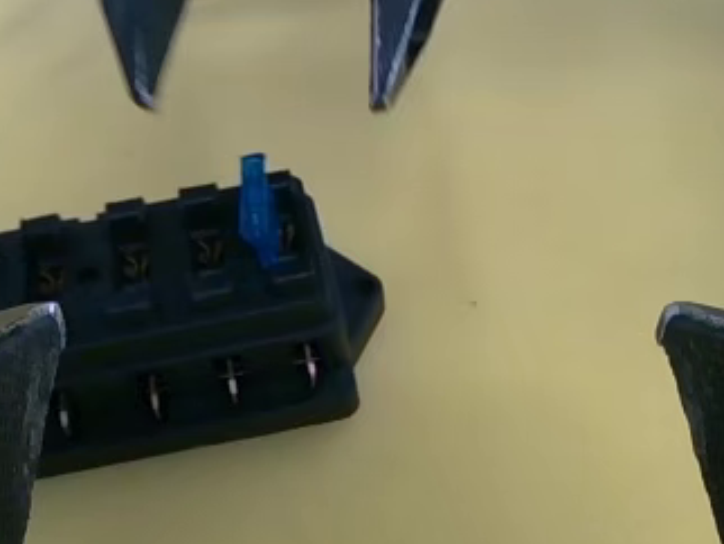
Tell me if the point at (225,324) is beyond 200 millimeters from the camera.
No

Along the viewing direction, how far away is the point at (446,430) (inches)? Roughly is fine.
Approximately 7 inches

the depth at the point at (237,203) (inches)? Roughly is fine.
Approximately 7 inches

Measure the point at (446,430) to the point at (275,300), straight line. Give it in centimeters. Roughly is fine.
Approximately 4 centimeters

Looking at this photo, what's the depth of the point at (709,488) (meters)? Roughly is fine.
Approximately 0.10 meters

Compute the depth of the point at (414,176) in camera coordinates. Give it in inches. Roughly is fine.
Approximately 8 inches

